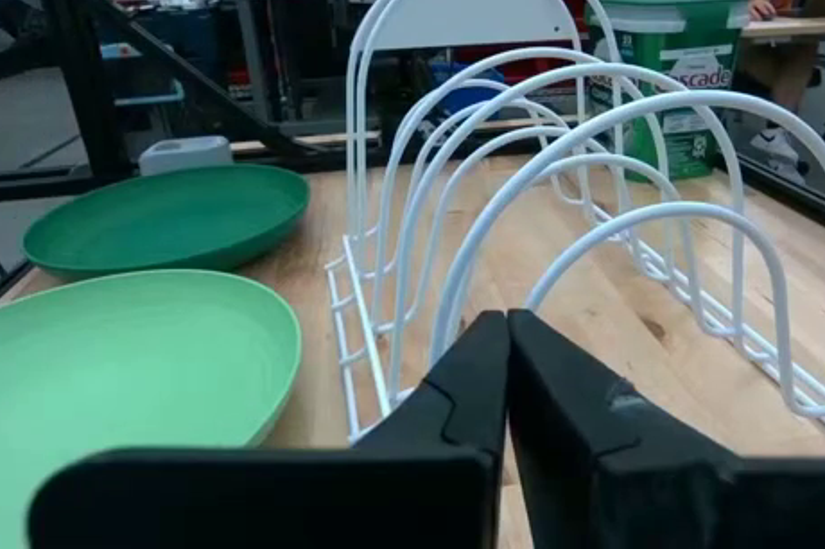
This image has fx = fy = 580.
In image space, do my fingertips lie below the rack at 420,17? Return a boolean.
True.
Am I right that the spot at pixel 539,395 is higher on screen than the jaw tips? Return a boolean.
False.
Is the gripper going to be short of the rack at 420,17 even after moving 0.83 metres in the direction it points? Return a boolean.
false
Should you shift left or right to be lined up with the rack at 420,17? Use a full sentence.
For alignment with the rack at 420,17, the direction of travel is left.
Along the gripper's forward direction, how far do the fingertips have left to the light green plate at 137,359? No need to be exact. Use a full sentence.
Moving straight along its axis, the tool tip reaches the level of the light green plate at 137,359 after 24 centimetres.
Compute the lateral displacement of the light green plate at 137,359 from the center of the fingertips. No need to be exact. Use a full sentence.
Relative to the jaws, the side-to-side position of the light green plate at 137,359 is 23 centimetres left.
